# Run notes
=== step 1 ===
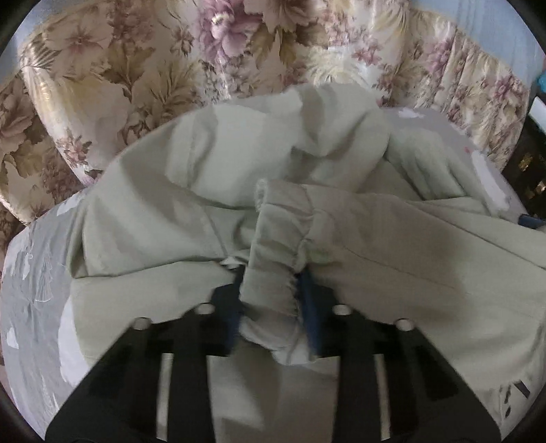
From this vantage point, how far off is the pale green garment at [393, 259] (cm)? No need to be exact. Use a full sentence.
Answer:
The z-distance from the camera to the pale green garment at [393, 259] is 11 cm.
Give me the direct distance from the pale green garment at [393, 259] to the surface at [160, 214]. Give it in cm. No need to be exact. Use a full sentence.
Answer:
The 3D distance between the pale green garment at [393, 259] and the surface at [160, 214] comes to 14 cm.
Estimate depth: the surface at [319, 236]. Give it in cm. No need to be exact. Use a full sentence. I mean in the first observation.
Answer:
The camera sees the surface at [319, 236] at a depth of 11 cm.
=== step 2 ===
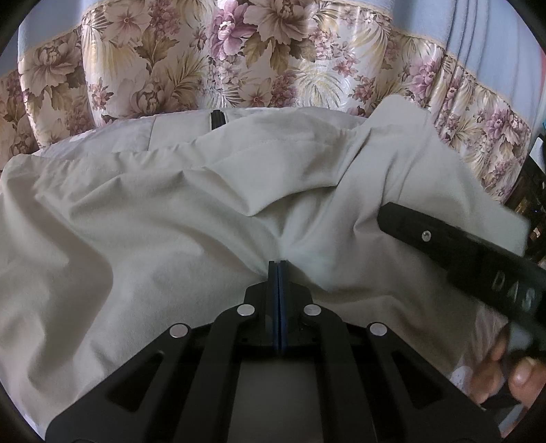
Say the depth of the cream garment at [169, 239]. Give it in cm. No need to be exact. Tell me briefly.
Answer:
The cream garment at [169, 239] sits 10 cm from the camera.
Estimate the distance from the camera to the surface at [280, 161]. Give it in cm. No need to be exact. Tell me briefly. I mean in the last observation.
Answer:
The surface at [280, 161] sits 11 cm from the camera.
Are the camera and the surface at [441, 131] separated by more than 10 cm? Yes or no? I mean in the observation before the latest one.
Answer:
yes
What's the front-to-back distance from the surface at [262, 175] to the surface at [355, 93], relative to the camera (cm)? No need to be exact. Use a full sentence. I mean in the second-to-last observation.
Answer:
Along the optical axis, the surface at [355, 93] is offset behind the surface at [262, 175] by 2 cm.
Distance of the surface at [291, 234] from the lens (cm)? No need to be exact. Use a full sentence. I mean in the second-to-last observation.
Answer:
From the lens, the surface at [291, 234] is about 11 cm away.
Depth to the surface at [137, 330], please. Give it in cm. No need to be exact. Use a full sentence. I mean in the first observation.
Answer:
Seen from the camera, the surface at [137, 330] lies at a depth of 6 cm.
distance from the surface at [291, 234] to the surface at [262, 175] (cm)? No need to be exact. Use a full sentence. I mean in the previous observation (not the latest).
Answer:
distance from the surface at [291, 234] to the surface at [262, 175] is roughly 4 cm
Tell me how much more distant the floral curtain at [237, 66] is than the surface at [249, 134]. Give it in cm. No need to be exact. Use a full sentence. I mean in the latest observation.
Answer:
Depth-wise, the floral curtain at [237, 66] exceeds the surface at [249, 134] by 19 cm.
